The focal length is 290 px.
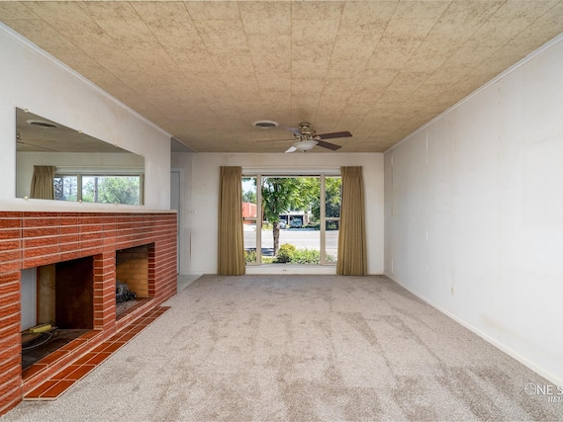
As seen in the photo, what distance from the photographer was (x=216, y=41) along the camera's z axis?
219 centimetres

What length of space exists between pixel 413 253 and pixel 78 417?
4.52 m

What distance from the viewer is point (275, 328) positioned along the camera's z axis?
10.7ft

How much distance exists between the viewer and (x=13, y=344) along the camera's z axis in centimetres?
199

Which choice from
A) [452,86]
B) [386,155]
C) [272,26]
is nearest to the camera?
[272,26]

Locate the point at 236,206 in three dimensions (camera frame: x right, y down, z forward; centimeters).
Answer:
(-92, -10, 610)

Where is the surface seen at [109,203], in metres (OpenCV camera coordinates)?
(-1.88, -0.09, 3.26)

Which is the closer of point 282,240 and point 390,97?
point 390,97

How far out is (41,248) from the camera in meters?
2.25

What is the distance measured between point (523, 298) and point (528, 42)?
6.73 feet

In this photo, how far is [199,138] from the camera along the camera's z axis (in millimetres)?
5037

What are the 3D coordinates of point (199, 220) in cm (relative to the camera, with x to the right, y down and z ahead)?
(-173, 21, 627)

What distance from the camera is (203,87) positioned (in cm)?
299

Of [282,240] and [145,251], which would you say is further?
[282,240]

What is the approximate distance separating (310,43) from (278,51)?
0.87ft

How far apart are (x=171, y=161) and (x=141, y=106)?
2.84 m

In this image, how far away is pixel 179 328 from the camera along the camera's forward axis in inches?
129

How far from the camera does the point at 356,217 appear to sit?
6.06 m

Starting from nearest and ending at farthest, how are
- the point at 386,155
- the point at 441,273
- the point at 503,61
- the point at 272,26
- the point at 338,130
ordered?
the point at 272,26, the point at 503,61, the point at 441,273, the point at 338,130, the point at 386,155

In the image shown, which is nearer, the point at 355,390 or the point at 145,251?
the point at 355,390

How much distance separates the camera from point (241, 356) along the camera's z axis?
2.63 meters

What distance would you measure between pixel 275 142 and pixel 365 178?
2.21 m

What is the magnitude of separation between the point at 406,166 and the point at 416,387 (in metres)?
3.77
